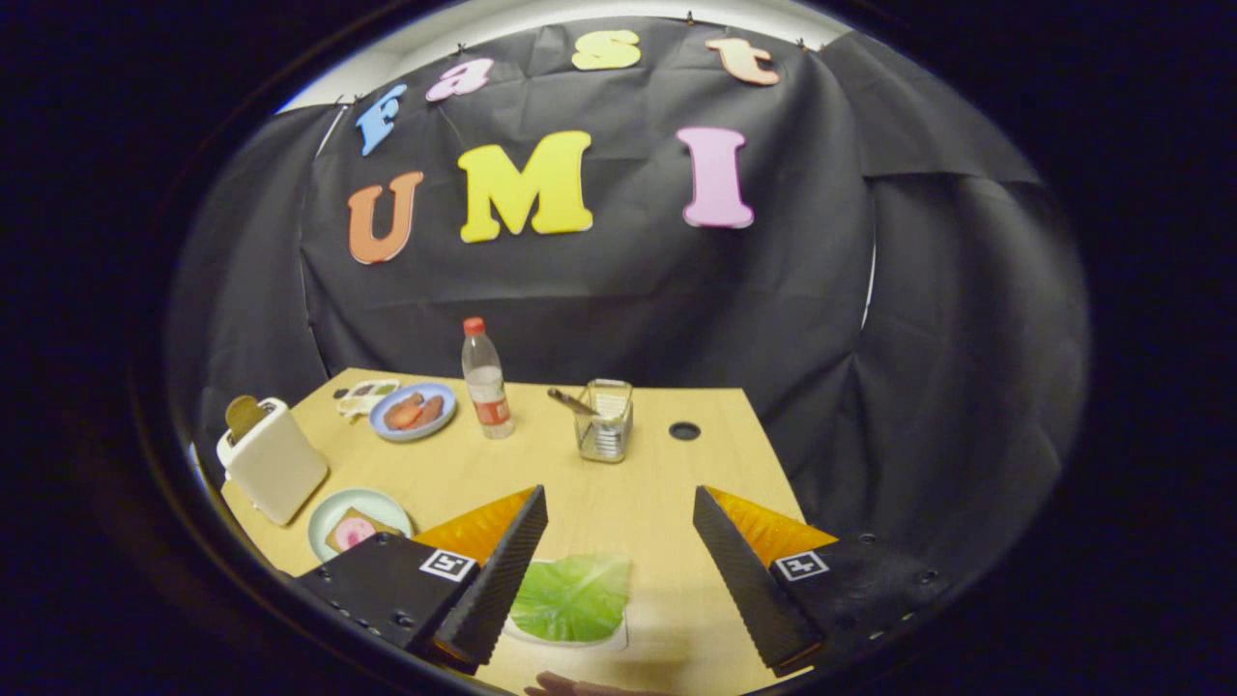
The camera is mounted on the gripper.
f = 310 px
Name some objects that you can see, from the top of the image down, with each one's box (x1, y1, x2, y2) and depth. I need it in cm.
pink letter: [676, 128, 754, 228]; 61.3 cm
yellow letter: [458, 130, 592, 243]; 61.3 cm
plastic bottle: [462, 317, 514, 439]; 44.1 cm
metal wire basket: [575, 379, 633, 463]; 42.9 cm

